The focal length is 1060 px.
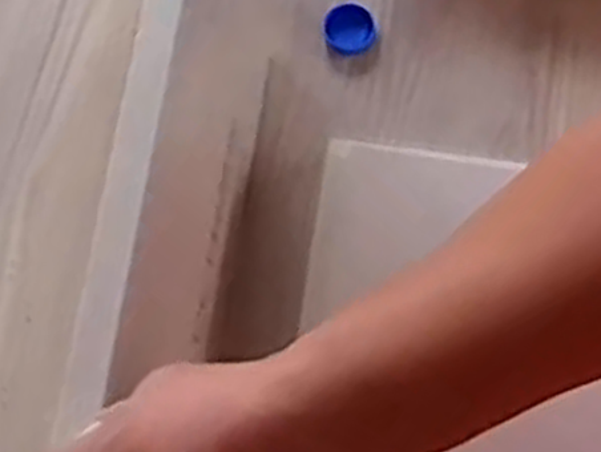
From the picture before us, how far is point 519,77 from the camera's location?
0.80 meters

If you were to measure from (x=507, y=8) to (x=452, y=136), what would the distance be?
0.12 m

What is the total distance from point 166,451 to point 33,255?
1.399 ft

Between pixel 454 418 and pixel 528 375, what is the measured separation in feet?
0.10

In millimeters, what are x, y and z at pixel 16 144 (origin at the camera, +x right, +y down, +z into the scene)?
(-215, -62, 816)

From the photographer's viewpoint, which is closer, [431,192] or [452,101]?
[431,192]

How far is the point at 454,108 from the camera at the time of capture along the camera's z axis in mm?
795

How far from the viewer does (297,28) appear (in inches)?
31.77

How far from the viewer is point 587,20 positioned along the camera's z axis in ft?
2.69

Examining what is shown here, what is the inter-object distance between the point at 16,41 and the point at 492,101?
371 millimetres

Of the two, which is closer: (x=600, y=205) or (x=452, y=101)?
(x=600, y=205)

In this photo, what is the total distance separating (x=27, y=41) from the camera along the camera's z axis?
837 millimetres

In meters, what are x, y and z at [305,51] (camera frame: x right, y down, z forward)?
(0.004, -0.132, 0.805)

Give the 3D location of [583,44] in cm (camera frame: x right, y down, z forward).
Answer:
(22.3, -14.3, 82.6)

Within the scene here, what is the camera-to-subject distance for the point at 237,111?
780 millimetres

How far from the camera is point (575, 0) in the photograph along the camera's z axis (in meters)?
0.82

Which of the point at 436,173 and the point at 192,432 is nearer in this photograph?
the point at 192,432

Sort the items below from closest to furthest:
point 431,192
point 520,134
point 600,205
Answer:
point 600,205 < point 431,192 < point 520,134

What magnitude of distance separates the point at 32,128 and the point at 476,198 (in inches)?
13.79

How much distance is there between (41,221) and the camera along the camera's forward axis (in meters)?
0.80

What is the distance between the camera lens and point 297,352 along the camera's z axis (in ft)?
1.29

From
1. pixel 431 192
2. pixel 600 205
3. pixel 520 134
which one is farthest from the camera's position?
pixel 520 134

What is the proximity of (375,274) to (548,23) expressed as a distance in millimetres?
266
